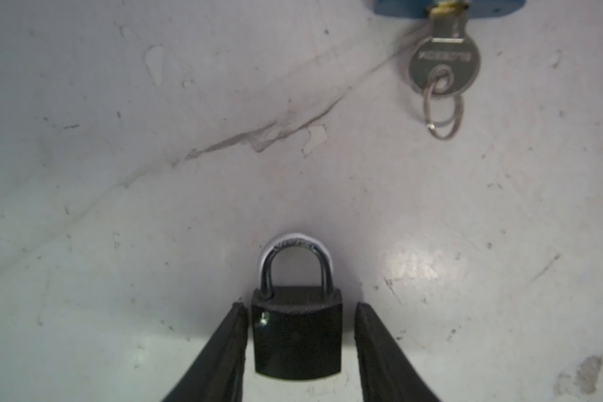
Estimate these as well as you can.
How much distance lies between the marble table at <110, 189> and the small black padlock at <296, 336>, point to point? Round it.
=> 8 cm
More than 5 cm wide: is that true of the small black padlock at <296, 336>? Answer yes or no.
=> No
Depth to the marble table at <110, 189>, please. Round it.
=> 9 cm
